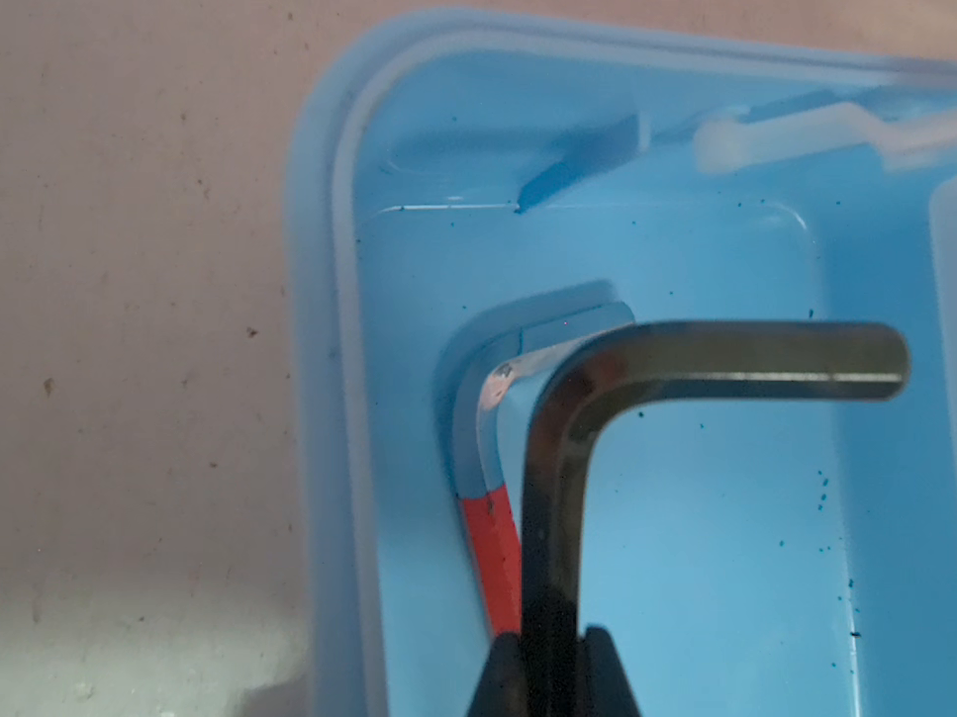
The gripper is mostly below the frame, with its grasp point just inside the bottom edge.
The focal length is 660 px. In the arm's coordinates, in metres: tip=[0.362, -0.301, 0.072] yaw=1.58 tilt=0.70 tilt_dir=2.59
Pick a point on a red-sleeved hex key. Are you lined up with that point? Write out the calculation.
Red-sleeved hex key: pixel (497, 550)
Going straight down, the gripper lands at: (535, 680)
Gap right in the picture ≈ 0.013 m (measured parallel to the ground, though from here the point appears left of the landing spot)
Gap up in the picture ≈ 0.005 m
Picture right, in the arm's axes = (cos(yaw), sin(yaw)) = (cos(1.58), sin(1.58)) = (-0.009, 1.000)
Picture up, in the arm's axes = (-sin(yaw), cos(yaw)) = (-1.000, -0.009)
Move = gap right × picture right + gap up × picture up = 0.013 × (-0.009, 1.000) + 0.005 × (-1.000, -0.009) = (-0.005, 0.013) m
New position = tip + move = (0.362, -0.301) + (-0.005, 0.013) = (0.357, -0.288) m
Length of the move = √((-0.005)² + 0.013²) = 0.014 m
Lined up (within 0.02 m)? 0.014 < 0.02, so yes
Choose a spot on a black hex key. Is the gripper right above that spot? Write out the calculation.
Black hex key: pixel (726, 354)
Going straight down, the gripper lands at: (535, 680)
Gap right in the picture ≈ 0.013 m
Gap up in the picture ≈ 0.042 m
Picture right, in the arm's axes = (cos(yaw), sin(yaw)) = (cos(1.58), sin(1.58)) = (-0.009, 1.000)
Picture up, in the arm's axes = (-sin(yaw), cos(yaw)) = (-1.000, -0.009)
Move = gap right × picture right + gap up × picture up = 0.013 × (-0.009, 1.000) + 0.042 × (-1.000, -0.009) = (-0.042, 0.013) m
New position = tip + move = (0.362, -0.301) + (-0.042, 0.013) = (0.320, -0.288) m
Length of the move = √((-0.042)² + 0.013²) = 0.044 m
Lined up (within 0.02 m)? 0.044 ≥ 0.02, so no
